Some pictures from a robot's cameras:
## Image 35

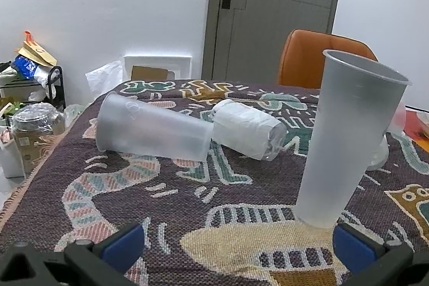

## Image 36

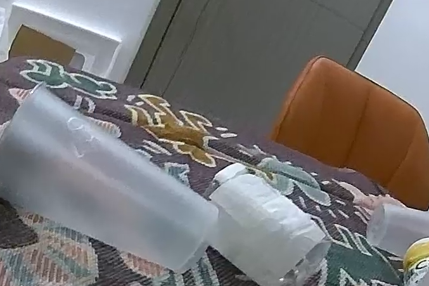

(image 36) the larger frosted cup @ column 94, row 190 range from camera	30.6 cm.
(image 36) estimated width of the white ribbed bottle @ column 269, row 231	6.8 cm.
